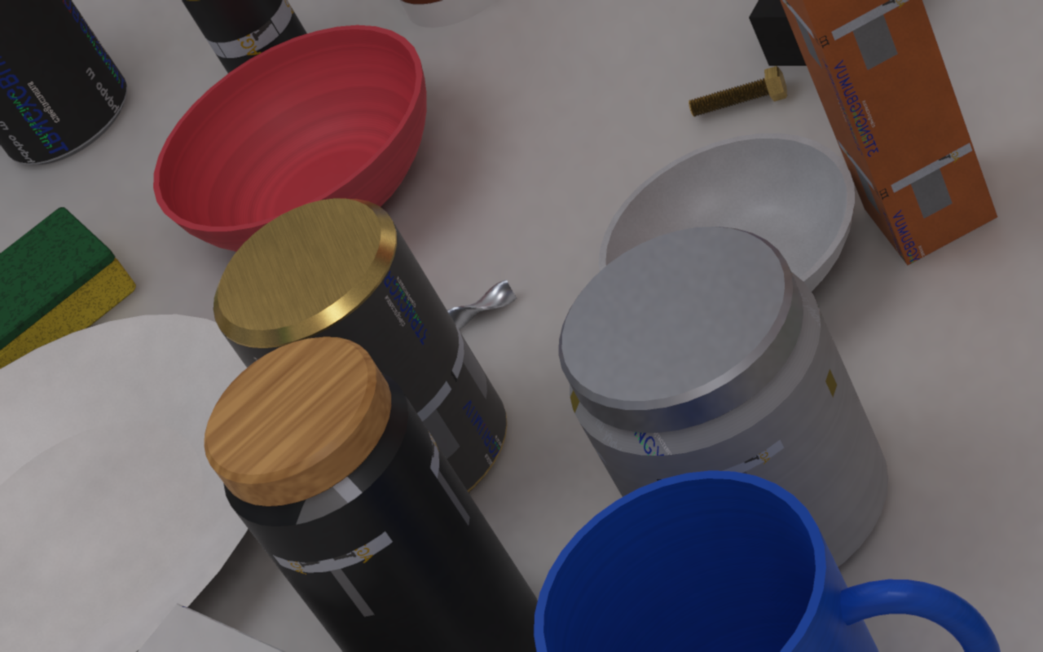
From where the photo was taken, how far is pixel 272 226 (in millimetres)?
786

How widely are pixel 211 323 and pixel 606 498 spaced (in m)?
0.223

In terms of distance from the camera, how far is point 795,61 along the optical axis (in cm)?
90.9

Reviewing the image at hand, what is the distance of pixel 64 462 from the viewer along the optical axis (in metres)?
0.917

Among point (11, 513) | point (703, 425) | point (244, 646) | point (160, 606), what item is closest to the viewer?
point (703, 425)

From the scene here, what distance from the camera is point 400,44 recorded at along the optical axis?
96.5 centimetres

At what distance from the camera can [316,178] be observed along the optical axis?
0.991 metres

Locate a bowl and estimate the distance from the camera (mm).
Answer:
(295, 133), 1011 mm

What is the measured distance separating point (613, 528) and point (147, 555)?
28.2 centimetres

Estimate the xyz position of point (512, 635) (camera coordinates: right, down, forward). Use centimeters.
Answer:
(-0.3, 10.5, 71.9)

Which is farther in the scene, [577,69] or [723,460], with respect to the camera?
[577,69]

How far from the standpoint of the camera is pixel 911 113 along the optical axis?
75.6 cm

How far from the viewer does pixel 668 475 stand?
26.31 inches

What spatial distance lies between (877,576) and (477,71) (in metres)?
0.393

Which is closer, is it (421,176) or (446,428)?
(446,428)

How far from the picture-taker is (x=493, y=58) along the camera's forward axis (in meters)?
1.009

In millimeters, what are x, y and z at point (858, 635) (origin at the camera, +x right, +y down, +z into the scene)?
(97, 89, 605)

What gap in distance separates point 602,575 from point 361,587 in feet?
0.276
